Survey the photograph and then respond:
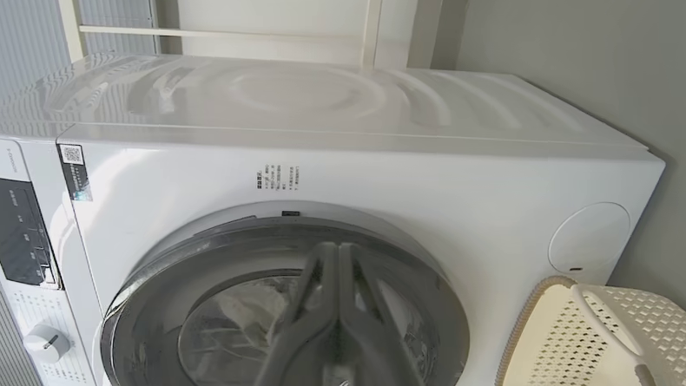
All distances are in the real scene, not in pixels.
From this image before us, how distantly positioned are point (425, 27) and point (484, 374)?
0.861m

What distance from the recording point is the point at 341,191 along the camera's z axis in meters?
0.460

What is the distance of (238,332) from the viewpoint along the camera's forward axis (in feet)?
1.849

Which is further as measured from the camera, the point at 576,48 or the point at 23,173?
the point at 576,48

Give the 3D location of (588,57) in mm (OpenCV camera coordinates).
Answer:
(368, -203, 646)

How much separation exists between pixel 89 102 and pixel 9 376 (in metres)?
1.691

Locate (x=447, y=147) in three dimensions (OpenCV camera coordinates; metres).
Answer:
(0.113, -0.048, 0.465)

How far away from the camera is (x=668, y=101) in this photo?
506 millimetres

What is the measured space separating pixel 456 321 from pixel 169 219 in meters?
0.347

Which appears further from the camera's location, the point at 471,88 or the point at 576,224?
the point at 471,88

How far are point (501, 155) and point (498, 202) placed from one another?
5.7 centimetres

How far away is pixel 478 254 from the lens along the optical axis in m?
0.524

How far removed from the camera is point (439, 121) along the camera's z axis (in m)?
0.528

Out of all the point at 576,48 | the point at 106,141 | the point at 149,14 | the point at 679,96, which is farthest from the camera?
the point at 149,14

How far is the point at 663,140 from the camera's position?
0.510 meters

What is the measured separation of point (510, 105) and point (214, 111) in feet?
1.340

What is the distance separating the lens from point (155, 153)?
1.371 ft

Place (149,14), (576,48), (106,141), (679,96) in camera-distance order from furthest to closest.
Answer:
1. (149,14)
2. (576,48)
3. (679,96)
4. (106,141)

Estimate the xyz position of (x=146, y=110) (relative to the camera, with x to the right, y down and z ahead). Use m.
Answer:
(-0.228, -0.096, 0.485)

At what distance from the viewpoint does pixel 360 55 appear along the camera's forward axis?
1.173 metres

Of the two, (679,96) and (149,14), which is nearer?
(679,96)

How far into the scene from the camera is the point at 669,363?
0.385 metres

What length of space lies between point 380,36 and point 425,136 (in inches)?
31.45
